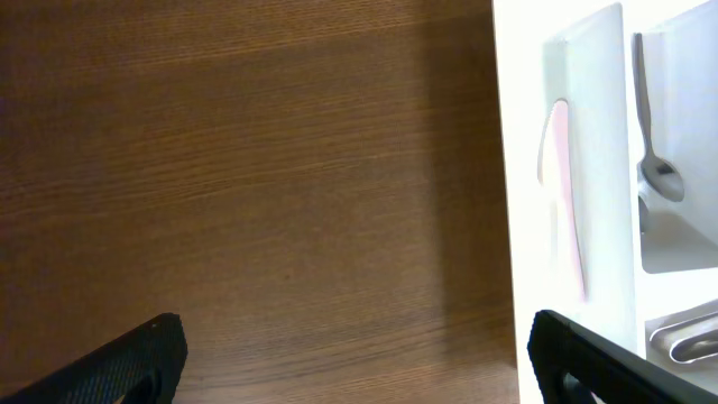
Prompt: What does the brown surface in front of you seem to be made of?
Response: It seems to be made of wood or a wood-look material, with visible grain.

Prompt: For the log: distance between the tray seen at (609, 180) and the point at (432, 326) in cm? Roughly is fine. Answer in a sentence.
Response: It's about 18cm.

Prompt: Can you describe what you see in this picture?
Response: Two dark gripper fingers reach in from the bottom over a brown wood-grain surface, with a white compartmented organizer on the right holding a pale pink knife-like utensil, a metal spoon and other metal items.

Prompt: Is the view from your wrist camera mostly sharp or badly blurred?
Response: Mostly sharp

